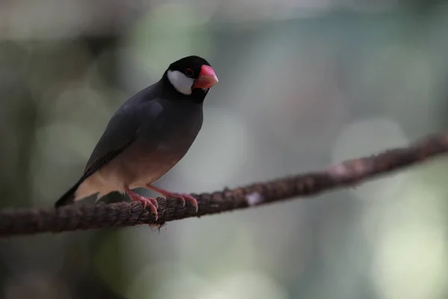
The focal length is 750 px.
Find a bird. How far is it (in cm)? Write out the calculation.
Pixel: (148, 136)
Edge pixels: (56, 208), (208, 63)
Size in the image = √((208 − 56)² + (208 − 63)²) = 210 px
Actual size ≈ 12.8 cm
Depth = focal length × actual size ÷ size in the image = 750 × 12.8 ÷ 210 = 45.7 cm
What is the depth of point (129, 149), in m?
0.471
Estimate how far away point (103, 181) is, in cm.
47.2
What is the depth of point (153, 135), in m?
0.462
